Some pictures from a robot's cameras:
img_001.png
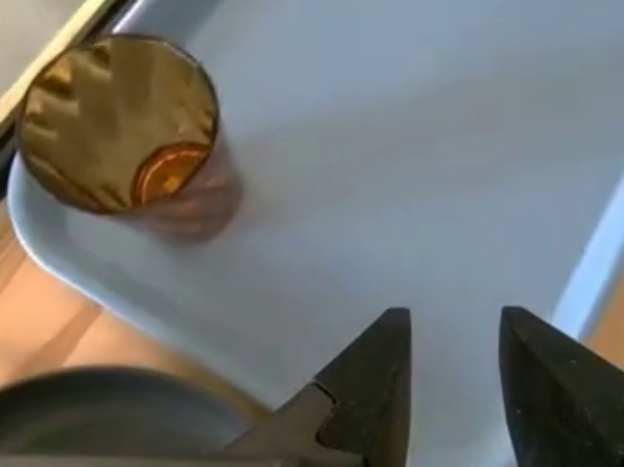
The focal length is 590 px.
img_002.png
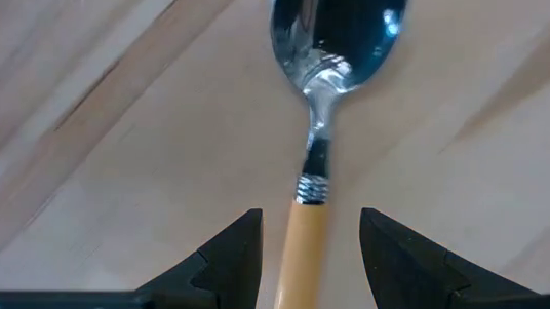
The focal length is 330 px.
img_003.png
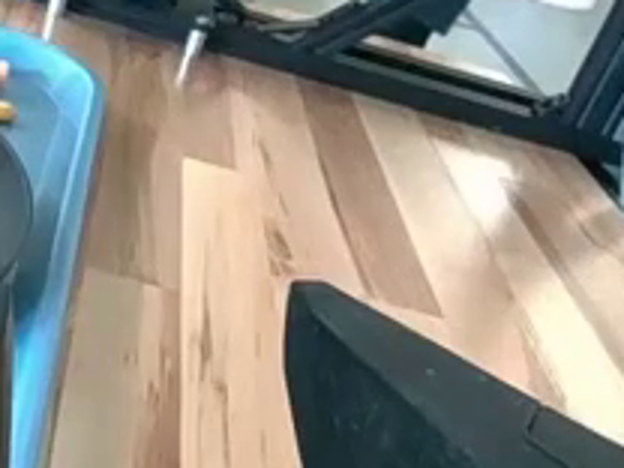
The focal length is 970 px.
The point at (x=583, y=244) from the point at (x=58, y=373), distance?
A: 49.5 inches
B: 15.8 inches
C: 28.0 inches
B
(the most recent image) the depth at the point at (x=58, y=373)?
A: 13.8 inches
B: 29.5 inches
A
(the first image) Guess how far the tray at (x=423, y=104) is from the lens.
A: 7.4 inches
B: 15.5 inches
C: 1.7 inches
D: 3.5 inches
B
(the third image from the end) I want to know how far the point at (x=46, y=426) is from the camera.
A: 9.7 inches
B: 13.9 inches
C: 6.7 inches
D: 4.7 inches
B
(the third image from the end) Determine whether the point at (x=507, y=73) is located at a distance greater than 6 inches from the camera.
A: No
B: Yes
B
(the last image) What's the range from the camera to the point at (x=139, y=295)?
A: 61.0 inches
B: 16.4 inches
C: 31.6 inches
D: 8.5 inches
B
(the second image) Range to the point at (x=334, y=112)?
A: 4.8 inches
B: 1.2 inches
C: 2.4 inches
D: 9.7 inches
A
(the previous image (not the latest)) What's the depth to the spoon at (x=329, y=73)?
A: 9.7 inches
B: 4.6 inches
B
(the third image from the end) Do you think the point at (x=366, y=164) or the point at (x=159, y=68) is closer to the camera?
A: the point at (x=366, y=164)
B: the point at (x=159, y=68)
B
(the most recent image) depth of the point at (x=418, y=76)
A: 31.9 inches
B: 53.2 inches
A
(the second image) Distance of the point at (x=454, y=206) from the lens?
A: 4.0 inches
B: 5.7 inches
B
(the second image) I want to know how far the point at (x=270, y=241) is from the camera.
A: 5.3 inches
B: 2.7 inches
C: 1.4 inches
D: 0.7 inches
A
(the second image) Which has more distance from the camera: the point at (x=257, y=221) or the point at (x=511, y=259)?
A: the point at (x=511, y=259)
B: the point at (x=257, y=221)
A
